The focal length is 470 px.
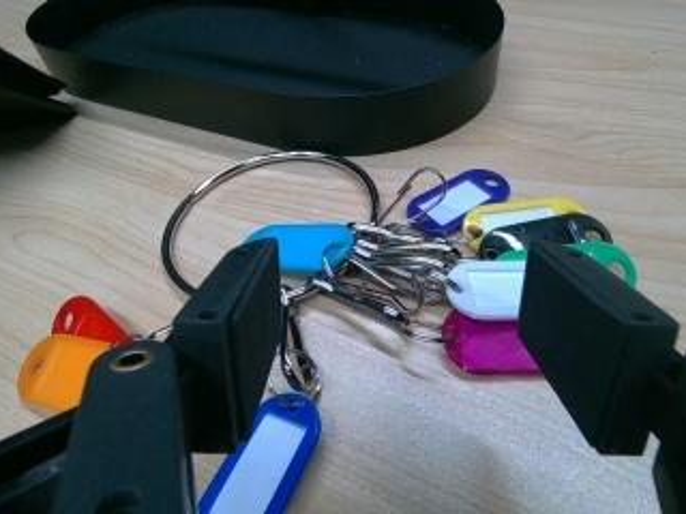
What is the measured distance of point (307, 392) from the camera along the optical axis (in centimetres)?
13.3

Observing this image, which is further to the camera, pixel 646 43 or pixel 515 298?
pixel 646 43

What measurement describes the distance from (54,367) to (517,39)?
28.8 cm

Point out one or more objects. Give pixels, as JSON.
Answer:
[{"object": "large metal ring", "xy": [269, 170]}, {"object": "black oval tray", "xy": [275, 86]}]

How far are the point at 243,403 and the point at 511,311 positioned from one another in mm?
87

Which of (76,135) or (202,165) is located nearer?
(202,165)

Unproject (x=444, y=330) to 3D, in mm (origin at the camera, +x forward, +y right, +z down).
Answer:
(138, 31, 22)

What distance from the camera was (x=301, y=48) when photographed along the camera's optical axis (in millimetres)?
294

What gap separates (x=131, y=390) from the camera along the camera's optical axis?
2.43 inches

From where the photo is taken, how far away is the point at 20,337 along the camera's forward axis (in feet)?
0.530

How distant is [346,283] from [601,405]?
94 mm

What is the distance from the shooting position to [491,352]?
13.2 cm

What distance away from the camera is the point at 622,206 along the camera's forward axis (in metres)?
0.174

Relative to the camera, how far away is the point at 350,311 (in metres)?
0.153

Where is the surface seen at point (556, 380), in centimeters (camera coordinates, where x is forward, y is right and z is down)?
(8.7, 4.1, 2.4)

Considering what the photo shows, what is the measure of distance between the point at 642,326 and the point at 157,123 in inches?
9.67

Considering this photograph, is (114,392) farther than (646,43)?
No

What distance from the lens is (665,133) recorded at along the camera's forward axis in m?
0.202
